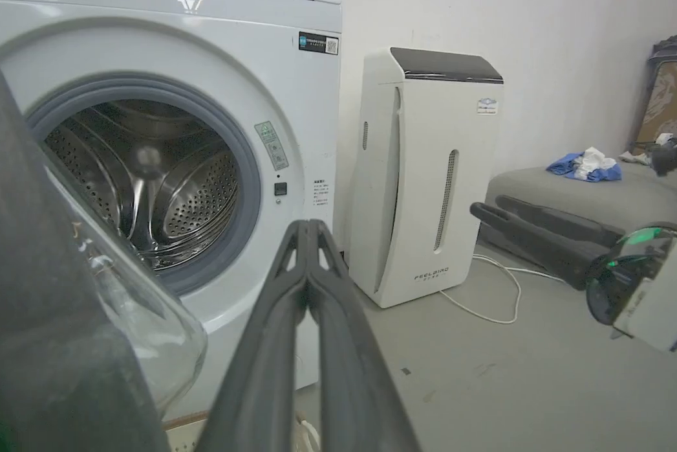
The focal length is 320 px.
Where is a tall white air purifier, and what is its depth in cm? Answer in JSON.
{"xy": [420, 180], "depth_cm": 85.6}
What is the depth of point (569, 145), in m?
1.49
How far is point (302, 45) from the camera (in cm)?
45.8
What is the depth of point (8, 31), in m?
0.32
